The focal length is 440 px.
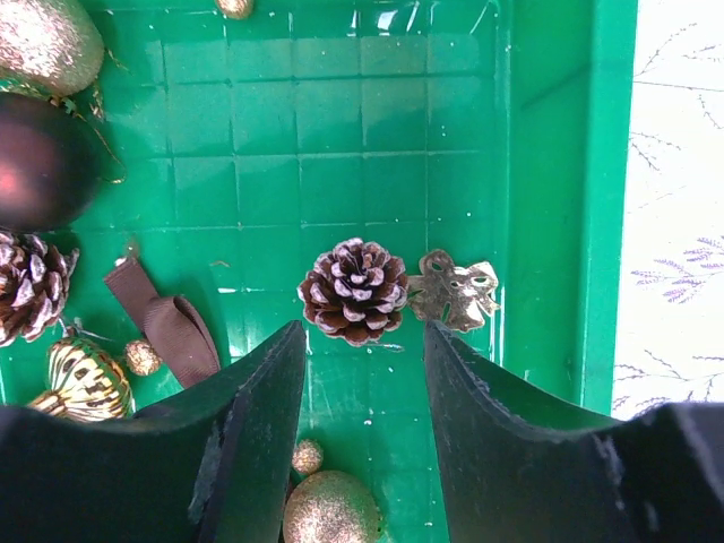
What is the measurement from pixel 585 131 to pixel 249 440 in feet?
0.374

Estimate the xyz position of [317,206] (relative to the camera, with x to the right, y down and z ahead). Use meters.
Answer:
(-0.020, -0.028, 0.181)

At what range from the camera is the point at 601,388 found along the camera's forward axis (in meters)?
0.130

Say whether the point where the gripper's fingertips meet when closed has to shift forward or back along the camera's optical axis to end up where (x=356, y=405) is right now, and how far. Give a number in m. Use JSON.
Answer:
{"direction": "forward", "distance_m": 0.043}

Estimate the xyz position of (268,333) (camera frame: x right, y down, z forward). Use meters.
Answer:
(-0.042, 0.024, 0.189)

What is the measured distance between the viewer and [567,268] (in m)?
0.133

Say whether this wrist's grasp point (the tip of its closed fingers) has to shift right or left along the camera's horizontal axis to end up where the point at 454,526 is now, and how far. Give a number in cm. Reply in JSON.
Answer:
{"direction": "right", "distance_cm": 2.2}

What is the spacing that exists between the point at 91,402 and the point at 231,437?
129 mm

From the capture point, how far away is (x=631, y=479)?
3.8 centimetres

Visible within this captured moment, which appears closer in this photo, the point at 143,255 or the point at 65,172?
the point at 65,172

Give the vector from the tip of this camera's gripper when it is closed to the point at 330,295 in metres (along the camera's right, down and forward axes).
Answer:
(-0.011, -0.013, 0.007)

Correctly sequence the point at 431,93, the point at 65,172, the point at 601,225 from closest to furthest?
the point at 601,225 → the point at 65,172 → the point at 431,93

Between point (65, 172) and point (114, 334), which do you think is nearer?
point (65, 172)

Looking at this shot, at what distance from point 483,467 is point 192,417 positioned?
0.048 meters

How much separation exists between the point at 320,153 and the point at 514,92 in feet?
0.258

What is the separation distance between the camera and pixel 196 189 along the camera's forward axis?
180mm

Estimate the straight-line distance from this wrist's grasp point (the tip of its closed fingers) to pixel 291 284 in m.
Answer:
0.049

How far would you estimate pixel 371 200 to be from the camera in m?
0.180

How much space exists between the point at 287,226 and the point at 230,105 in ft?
0.173

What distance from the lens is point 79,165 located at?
0.155 meters

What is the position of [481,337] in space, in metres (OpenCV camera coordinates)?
(0.049, 0.026, 0.188)

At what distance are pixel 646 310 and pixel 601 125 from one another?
107mm

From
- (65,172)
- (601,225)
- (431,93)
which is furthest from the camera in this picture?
(431,93)

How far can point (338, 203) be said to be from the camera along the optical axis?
180mm

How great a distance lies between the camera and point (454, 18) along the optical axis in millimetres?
169

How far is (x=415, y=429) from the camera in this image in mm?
193

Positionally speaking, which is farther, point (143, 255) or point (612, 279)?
point (143, 255)
